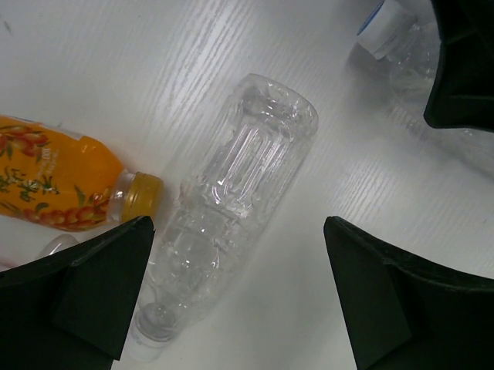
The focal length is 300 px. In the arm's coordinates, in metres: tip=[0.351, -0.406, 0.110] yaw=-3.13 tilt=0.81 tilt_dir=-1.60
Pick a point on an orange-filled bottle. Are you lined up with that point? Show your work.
Orange-filled bottle: pixel (54, 185)
Spot straight below the gripper: (237, 200)
Gap right in the image ≈ -0.108 m
Gap up in the image ≈ 0.018 m
Image right, in the arm's axes = (cos(yaw), sin(yaw)) = (cos(-3.13), sin(-3.13)) = (-1.000, -0.012)
Image up, in the arm's axes = (-sin(yaw), cos(yaw)) = (0.012, -1.000)
Move = gap right × image right + gap up × image up = -0.108 × (-1.000, -0.012) + 0.018 × (0.012, -1.000) = (0.108, -0.017) m
Target = tip + move = (0.351, -0.406) + (0.108, -0.017) = (0.459, -0.423) m
Length of the move = √(0.108² + (-0.017)²) = 0.109 m
Lined up (within 0.02 m)? 0.109 ≥ 0.02, so no
